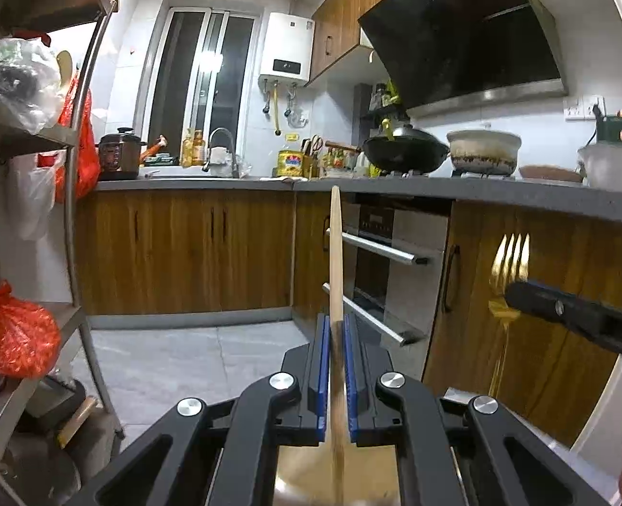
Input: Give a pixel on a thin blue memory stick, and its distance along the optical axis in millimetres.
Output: No thin blue memory stick in this image
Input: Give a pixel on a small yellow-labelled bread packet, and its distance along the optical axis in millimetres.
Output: No small yellow-labelled bread packet in this image
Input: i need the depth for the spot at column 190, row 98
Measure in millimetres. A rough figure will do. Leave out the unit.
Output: 1814
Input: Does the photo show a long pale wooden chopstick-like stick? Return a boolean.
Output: True
